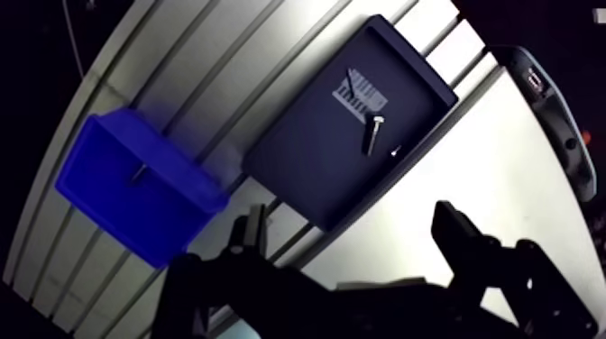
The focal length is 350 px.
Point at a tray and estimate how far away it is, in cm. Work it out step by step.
Position in the image: (298, 153)
Endpoints: (281, 201), (418, 53)
Apparent span = sqrt((418 - 281)^2 + (201 - 53)^2) = 202 px
Actual span: about 21.0 cm
Distance from the camera = focal length * actual span / apparent span = 350 * 21.0 / 202 = 36.4 cm
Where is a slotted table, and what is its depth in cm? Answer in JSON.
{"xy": [180, 80], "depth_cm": 34.9}
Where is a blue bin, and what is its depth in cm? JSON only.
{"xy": [135, 194], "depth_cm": 39.2}
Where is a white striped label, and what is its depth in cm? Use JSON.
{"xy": [360, 93], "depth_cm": 34.9}
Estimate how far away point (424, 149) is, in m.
0.371
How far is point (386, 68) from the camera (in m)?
0.340
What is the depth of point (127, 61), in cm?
33.9
